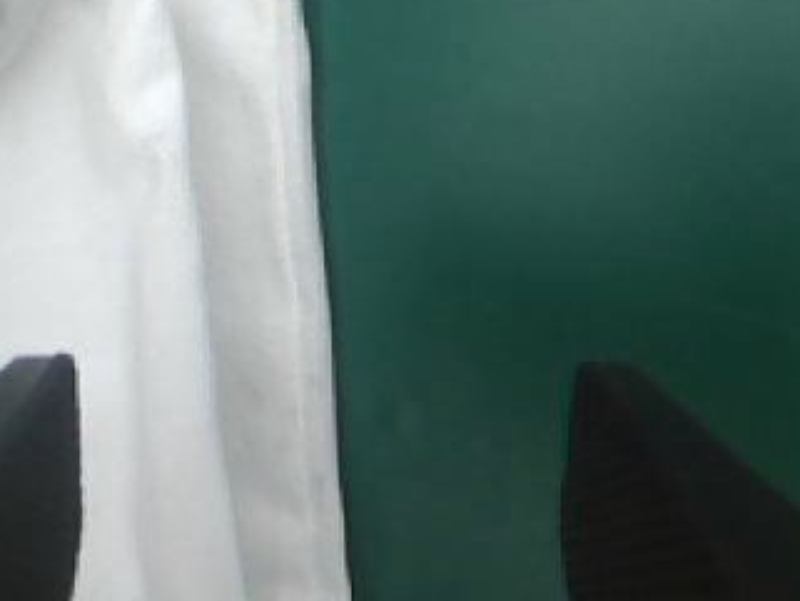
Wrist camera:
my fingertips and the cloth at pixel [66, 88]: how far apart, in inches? About 4.2 inches.
